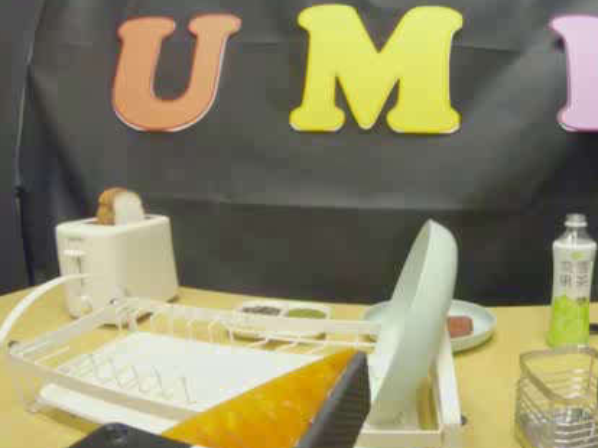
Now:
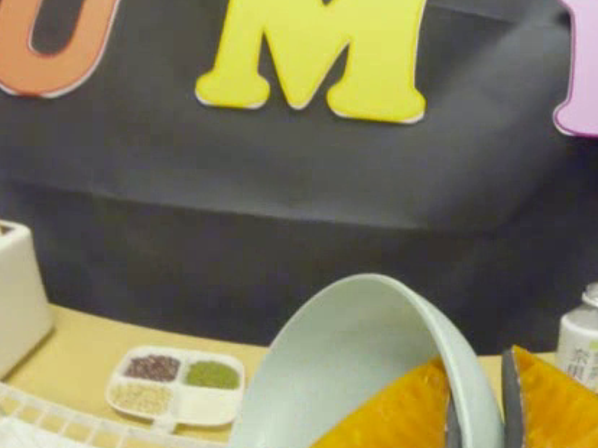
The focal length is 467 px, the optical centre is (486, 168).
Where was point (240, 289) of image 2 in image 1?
[331, 265]
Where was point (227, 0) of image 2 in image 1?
[306, 54]
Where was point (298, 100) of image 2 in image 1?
[366, 122]
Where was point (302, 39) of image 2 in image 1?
[364, 79]
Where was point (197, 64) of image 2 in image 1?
[288, 102]
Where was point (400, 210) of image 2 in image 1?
[450, 197]
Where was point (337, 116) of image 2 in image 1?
[396, 132]
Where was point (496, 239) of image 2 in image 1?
[527, 216]
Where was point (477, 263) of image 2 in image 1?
[514, 237]
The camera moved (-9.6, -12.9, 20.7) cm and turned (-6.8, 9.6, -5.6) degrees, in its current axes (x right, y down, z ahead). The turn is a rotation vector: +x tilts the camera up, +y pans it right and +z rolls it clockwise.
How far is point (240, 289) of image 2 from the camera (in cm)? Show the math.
Same point in image 1: (331, 265)
Lens distortion: too large to triangulate
Estimated depth ≈ 60.8 cm
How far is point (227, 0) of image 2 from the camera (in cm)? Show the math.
Same point in image 1: (306, 54)
Lens distortion: too large to triangulate
Estimated depth ≈ 57.2 cm
